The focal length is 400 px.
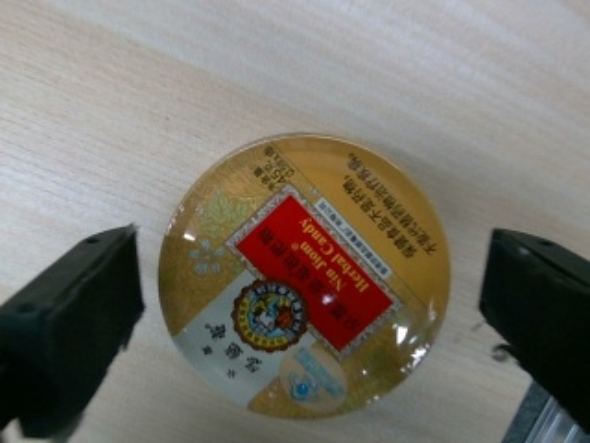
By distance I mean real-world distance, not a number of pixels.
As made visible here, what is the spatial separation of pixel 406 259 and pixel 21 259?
109mm

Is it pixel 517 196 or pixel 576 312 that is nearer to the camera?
pixel 576 312

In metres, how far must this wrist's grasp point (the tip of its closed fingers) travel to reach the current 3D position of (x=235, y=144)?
0.035

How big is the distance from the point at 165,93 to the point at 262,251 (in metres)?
0.055

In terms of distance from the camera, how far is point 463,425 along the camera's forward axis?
0.422ft

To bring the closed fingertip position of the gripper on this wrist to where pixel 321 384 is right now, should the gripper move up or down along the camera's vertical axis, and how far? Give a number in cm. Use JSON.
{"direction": "down", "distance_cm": 3.4}

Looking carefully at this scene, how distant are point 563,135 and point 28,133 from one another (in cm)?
15.4

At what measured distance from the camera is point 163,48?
11.0cm

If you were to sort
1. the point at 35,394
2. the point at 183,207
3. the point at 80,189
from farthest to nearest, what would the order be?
the point at 80,189 > the point at 183,207 > the point at 35,394

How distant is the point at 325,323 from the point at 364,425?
2.02 inches

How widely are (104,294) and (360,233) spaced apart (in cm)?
5.7

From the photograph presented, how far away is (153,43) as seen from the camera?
10.9 centimetres

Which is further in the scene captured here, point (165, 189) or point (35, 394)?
point (165, 189)

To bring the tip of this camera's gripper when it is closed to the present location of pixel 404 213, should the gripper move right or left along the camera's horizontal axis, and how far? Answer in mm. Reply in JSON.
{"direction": "right", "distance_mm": 23}

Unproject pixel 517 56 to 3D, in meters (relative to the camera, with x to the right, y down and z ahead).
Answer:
(0.063, -0.047, 0.116)

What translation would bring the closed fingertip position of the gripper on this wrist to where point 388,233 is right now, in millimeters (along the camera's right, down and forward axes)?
(19, -4, -17)

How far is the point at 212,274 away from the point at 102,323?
28 millimetres

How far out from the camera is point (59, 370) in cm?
5.9

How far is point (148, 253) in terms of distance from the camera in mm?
116

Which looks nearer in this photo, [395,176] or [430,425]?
[395,176]

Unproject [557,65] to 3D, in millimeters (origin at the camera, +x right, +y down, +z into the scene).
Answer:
(74, -44, 117)

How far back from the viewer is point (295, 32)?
0.111m

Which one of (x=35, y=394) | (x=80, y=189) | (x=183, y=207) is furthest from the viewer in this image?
(x=80, y=189)

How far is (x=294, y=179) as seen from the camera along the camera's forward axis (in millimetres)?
92

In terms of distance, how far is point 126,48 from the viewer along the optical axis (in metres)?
0.109

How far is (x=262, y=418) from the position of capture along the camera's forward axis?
0.408ft

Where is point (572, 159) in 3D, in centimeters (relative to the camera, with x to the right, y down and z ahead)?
(8.1, -1.8, 12.1)
